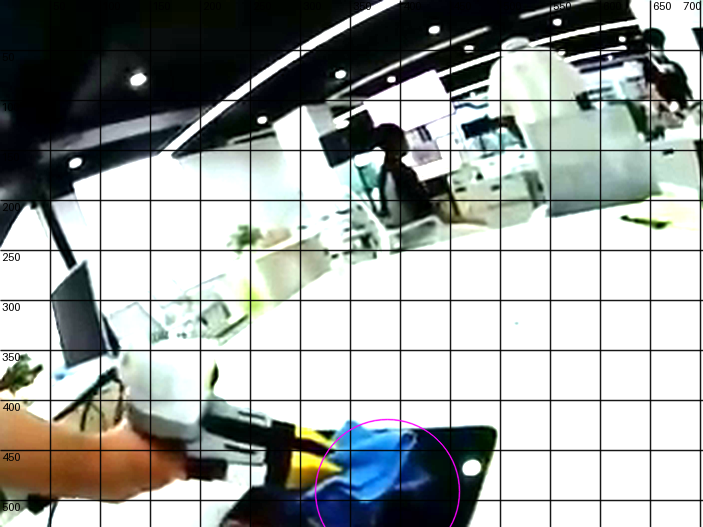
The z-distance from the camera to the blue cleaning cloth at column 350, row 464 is 12.4 inches.
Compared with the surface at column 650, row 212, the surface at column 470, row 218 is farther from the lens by 81.8 inches.
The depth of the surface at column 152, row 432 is 10.9 inches.
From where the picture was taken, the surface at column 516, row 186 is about 99.2 inches away.
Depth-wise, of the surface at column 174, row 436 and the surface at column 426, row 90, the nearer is the surface at column 174, row 436.
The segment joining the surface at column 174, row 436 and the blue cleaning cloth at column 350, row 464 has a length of 5.7 inches.
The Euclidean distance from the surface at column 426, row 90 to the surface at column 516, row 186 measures 37.5 inches.
